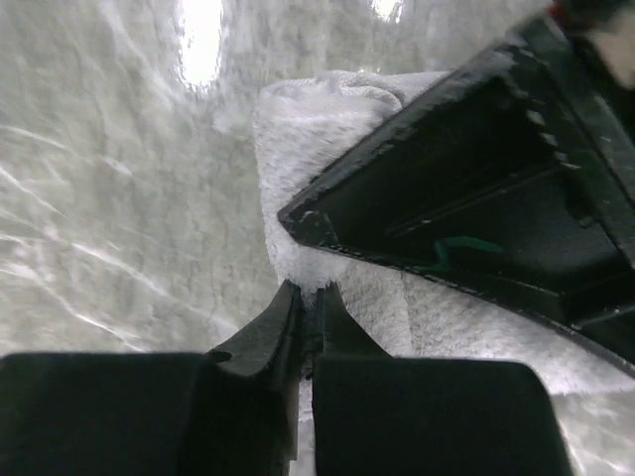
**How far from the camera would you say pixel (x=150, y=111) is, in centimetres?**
That's 14.2 cm.

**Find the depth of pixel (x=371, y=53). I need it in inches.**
About 5.6 in.

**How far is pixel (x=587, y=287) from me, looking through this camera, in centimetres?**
Pixel (x=587, y=287) sits about 8.6 cm away.

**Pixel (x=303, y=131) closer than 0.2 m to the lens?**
yes

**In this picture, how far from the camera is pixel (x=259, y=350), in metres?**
I'd say 0.079 m.

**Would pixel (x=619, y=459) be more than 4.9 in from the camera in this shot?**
yes

